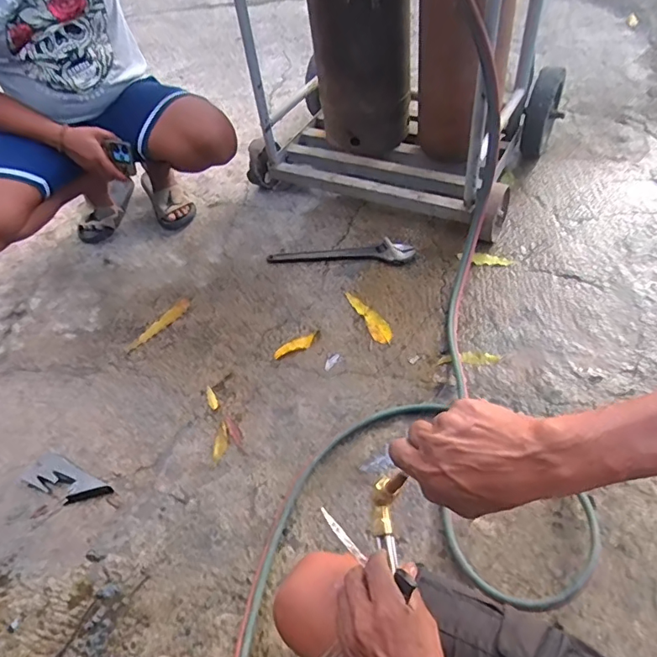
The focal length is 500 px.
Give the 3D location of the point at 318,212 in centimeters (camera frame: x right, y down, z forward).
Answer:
(-2.6, -31.9, 136.0)

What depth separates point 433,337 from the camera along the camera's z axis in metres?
1.057

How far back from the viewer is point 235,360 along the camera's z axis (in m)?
1.082

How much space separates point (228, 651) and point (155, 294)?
2.652 feet

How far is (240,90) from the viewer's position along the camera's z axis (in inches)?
71.25

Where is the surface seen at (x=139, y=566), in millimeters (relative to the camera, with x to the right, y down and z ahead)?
(-315, 398, 830)

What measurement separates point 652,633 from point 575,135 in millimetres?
1252

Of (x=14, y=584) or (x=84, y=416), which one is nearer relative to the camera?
(x=14, y=584)

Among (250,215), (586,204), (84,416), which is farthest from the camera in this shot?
(250,215)

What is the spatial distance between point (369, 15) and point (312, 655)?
115.9cm

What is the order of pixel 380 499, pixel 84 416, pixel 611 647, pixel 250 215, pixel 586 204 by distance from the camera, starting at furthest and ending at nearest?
pixel 250 215, pixel 586 204, pixel 84 416, pixel 611 647, pixel 380 499

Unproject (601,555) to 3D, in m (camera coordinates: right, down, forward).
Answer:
(0.413, 0.343, 0.750)

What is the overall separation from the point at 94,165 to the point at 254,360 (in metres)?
0.589

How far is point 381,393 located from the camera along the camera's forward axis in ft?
3.242

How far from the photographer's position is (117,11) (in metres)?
1.089

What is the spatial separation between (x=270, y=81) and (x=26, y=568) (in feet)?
5.531

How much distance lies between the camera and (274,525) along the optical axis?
843 mm

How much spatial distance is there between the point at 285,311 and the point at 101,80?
2.135ft

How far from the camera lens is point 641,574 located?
2.416 feet

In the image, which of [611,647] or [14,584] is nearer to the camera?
[611,647]

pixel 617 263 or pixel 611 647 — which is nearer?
pixel 611 647

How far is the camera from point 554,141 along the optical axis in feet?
4.673

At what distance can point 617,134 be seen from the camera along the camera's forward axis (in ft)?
4.573
